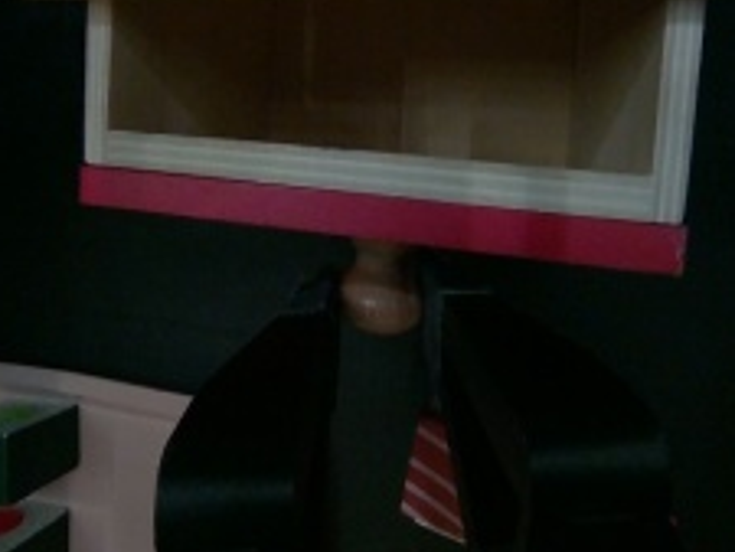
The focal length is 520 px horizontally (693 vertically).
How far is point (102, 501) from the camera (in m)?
0.218
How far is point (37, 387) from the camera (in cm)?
21.4
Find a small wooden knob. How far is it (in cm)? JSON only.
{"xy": [374, 298], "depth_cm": 12.9}
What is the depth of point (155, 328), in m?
0.205
